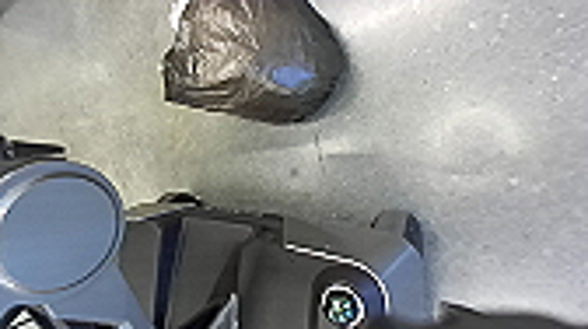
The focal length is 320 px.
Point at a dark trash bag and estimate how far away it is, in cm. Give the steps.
Position in the image: (253, 61)
Edges: (166, 61), (344, 61)
Size in pixels = 344 - 166 = 178 px
True size ≈ 33.8 cm
Distance from the camera = focal length · true size / size in pixels = 320 · 33.8 / 178 = 60.8 cm
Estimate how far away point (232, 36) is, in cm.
56.0
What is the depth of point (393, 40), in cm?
62.7
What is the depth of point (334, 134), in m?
0.695
